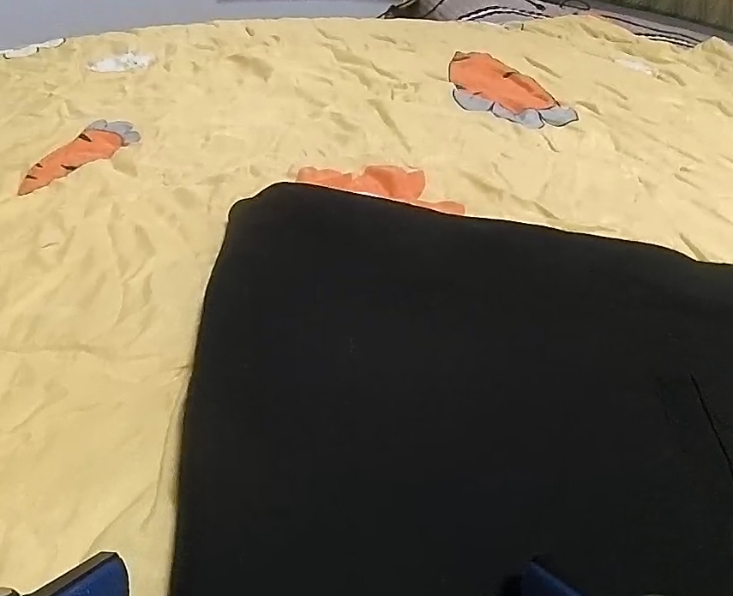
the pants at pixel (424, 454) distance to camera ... 173 mm
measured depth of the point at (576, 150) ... 419 mm
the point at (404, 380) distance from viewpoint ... 196 mm
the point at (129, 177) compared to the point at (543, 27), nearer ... the point at (129, 177)
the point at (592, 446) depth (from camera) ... 179 mm
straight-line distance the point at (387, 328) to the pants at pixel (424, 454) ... 54 mm
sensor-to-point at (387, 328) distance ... 215 mm
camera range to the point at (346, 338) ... 211 mm
